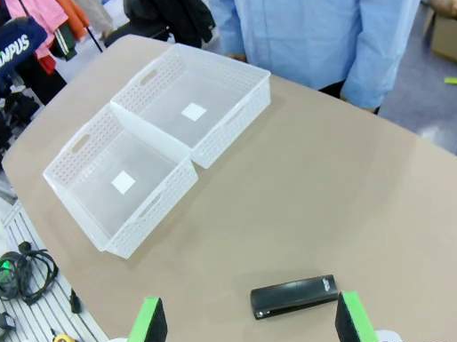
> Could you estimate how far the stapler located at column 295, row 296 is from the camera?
0.402 meters
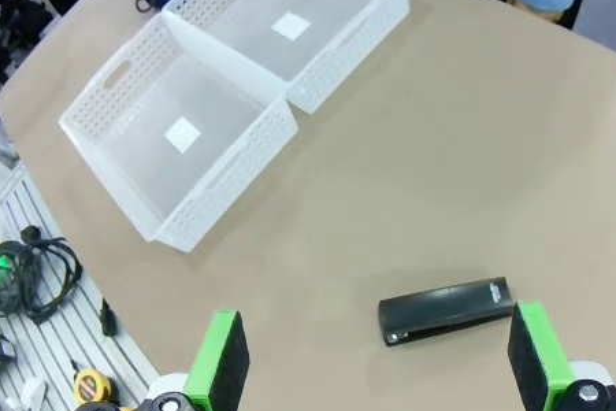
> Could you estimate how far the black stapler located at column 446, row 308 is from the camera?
0.403 meters
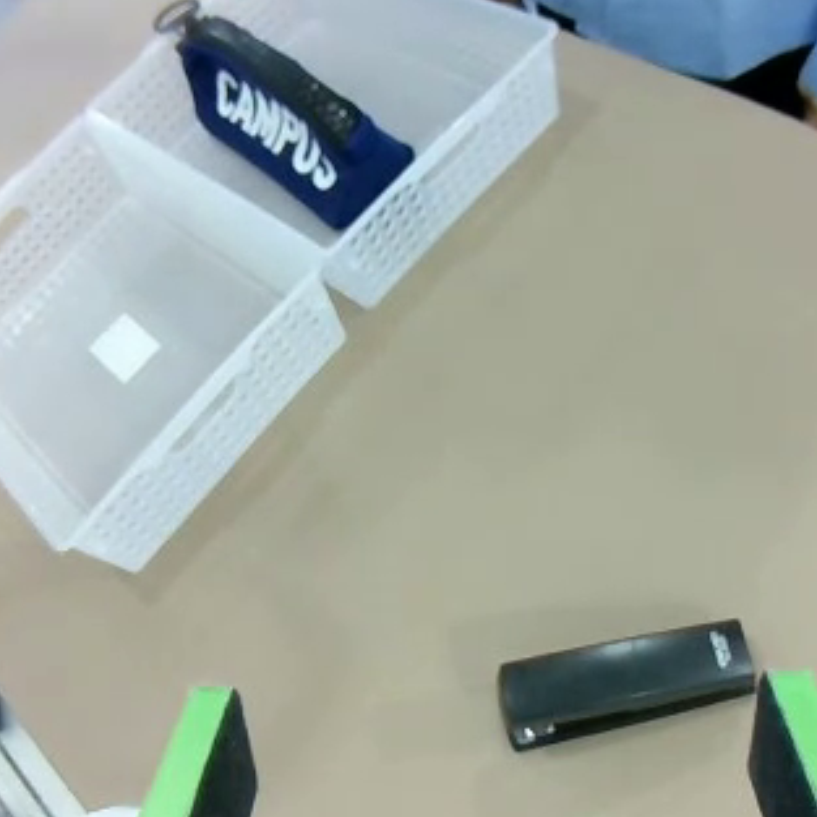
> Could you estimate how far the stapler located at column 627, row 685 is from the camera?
0.402 meters
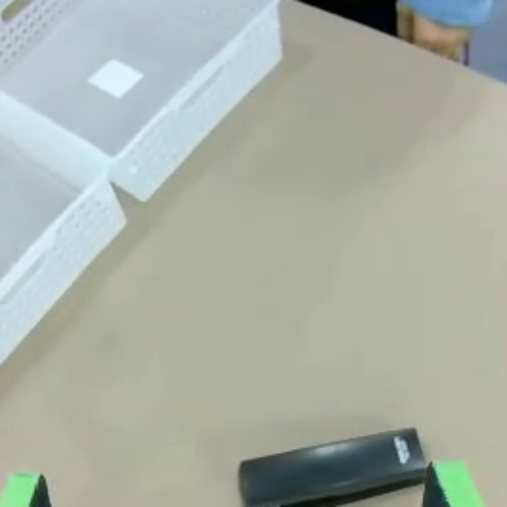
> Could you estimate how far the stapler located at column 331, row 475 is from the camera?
0.402 meters
